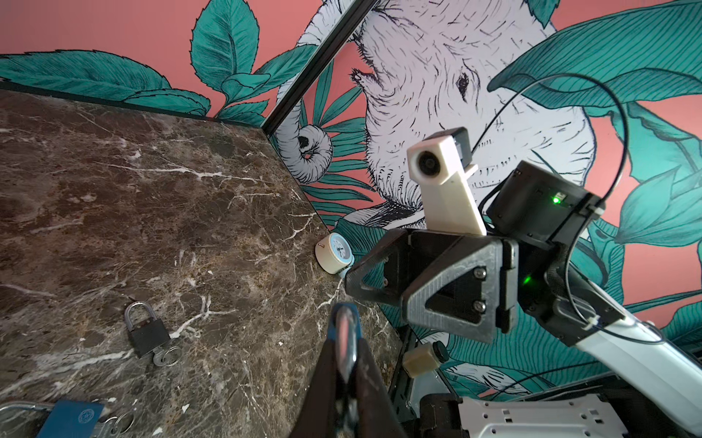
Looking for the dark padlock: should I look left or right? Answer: left
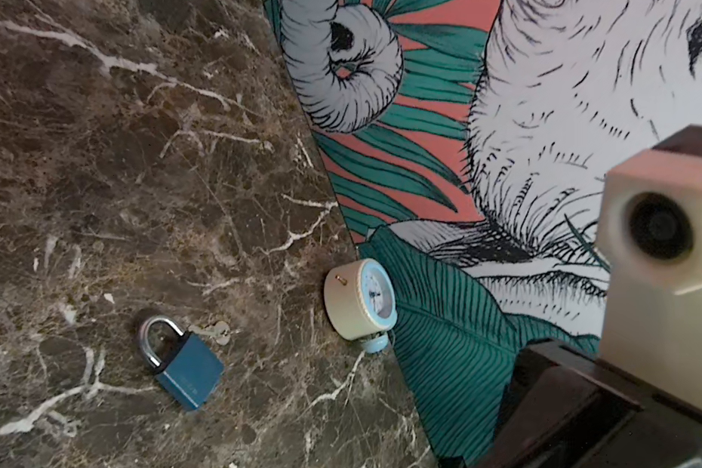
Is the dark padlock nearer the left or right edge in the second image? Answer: left
